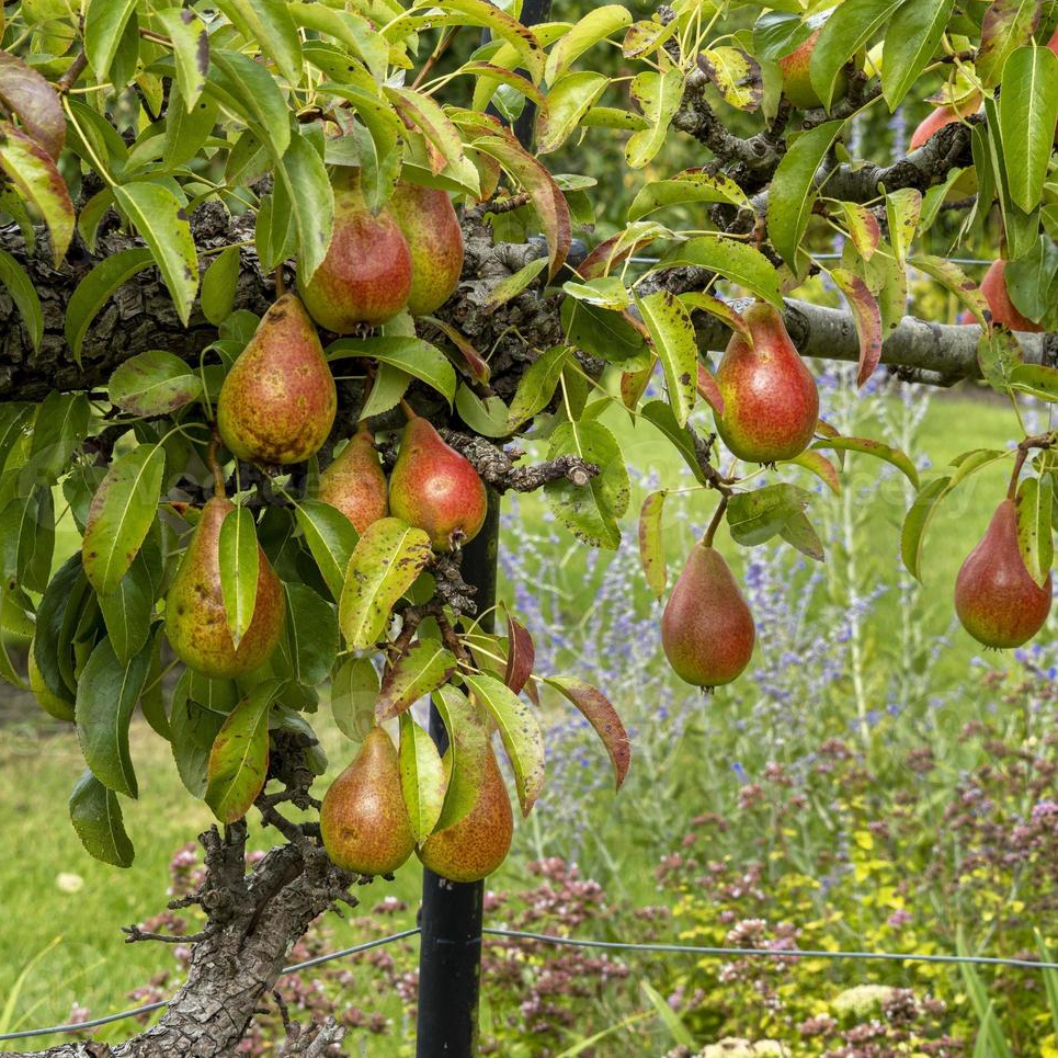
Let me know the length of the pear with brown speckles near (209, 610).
0.08 m.
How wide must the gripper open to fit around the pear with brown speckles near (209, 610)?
0.06 m.
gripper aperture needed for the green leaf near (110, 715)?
0.03 m.
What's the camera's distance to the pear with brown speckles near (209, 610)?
1.03 m.
